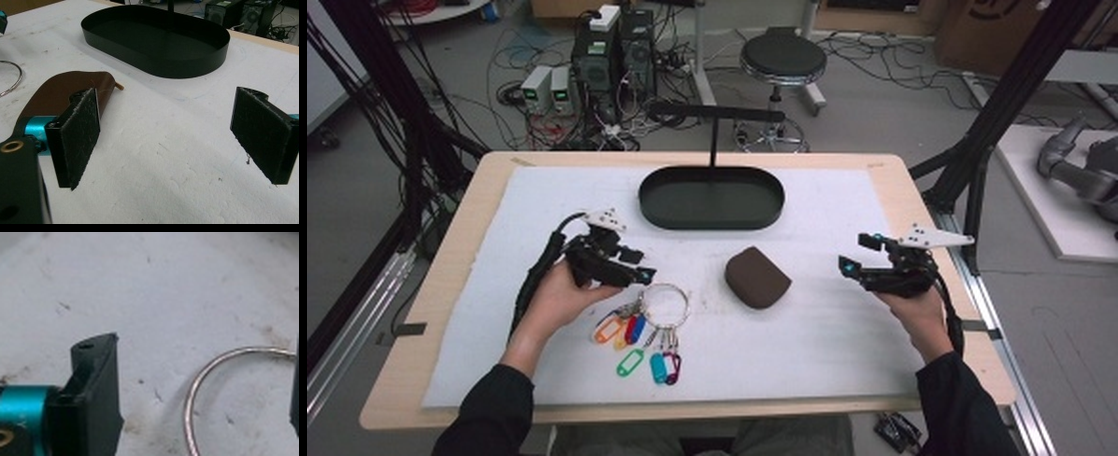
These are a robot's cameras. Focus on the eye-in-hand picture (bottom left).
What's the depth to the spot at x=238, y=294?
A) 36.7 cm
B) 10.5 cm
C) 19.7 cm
C) 19.7 cm

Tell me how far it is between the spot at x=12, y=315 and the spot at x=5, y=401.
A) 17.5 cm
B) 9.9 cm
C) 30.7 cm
B) 9.9 cm

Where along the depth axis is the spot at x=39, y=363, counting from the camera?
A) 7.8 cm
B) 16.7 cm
B) 16.7 cm

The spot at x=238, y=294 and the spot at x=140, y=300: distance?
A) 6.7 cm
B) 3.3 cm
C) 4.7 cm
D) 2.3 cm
C) 4.7 cm

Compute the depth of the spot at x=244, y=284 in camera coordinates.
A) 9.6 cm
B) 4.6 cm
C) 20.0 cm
C) 20.0 cm

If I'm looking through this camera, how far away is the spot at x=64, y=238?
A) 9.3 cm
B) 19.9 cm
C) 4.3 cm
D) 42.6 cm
B) 19.9 cm

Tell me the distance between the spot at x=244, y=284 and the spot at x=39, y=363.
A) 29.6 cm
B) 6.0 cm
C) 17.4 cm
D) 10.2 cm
D) 10.2 cm

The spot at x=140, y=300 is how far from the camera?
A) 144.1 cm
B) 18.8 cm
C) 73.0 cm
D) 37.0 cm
B) 18.8 cm

